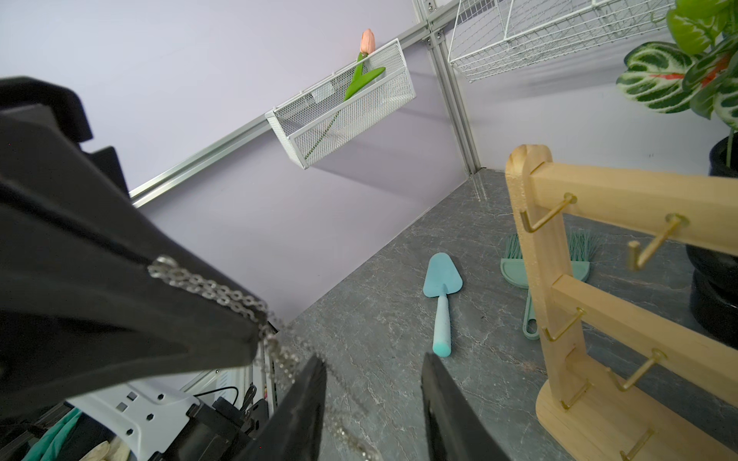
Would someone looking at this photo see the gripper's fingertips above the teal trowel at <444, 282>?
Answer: no
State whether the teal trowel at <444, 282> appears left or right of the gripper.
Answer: right
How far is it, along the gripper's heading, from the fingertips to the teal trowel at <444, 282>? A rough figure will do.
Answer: roughly 0.32 meters
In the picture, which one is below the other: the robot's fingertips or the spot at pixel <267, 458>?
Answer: the spot at pixel <267, 458>
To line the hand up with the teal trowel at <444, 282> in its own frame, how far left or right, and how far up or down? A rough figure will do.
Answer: 0.13 meters right and 0.21 meters down
